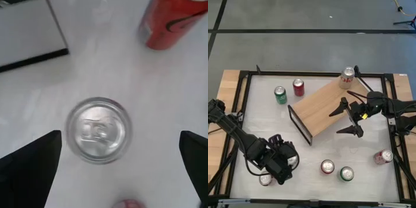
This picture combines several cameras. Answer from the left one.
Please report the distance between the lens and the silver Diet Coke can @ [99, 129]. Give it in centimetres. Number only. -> 17.1
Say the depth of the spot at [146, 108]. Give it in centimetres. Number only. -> 29.4
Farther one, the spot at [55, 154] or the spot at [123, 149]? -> spot at [123, 149]
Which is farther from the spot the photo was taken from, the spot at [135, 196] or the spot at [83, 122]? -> spot at [135, 196]
